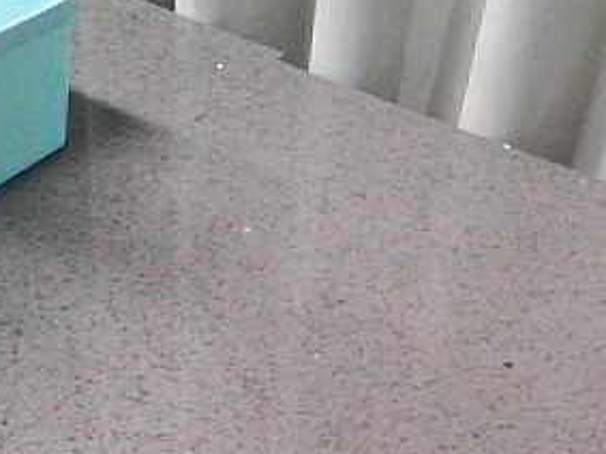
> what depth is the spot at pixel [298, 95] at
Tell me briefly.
0.752m.
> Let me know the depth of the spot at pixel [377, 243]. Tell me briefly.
Maybe 0.624m.
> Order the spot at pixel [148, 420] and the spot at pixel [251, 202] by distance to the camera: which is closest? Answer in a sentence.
It's the spot at pixel [148, 420].
